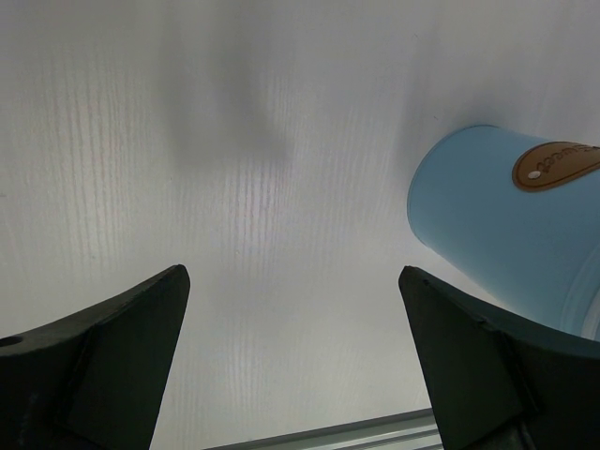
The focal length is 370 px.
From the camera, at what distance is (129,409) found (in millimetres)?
98

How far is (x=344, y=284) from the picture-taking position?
0.952ft

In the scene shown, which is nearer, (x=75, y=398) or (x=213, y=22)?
(x=75, y=398)

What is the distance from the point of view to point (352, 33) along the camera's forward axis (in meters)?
0.214

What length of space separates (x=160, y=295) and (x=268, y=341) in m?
0.187

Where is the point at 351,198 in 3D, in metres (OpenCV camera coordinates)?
(0.035, -0.021, 0.260)

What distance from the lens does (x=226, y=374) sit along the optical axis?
0.293 meters

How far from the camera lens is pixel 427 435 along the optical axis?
0.415m

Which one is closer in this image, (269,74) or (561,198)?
(561,198)

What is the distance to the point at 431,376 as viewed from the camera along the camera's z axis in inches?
4.73

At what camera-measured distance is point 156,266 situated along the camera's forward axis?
23.9 centimetres

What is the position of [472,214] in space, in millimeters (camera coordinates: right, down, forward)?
(101, -8, 216)

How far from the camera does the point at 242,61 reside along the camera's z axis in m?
0.204

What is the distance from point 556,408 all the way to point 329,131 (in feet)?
0.650

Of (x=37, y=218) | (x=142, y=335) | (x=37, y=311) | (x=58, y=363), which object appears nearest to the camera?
(x=58, y=363)

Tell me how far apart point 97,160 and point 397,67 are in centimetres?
18.9

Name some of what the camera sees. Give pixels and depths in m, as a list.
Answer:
- lunch box (497, 220): 0.199 m

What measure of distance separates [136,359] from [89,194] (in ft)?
0.472
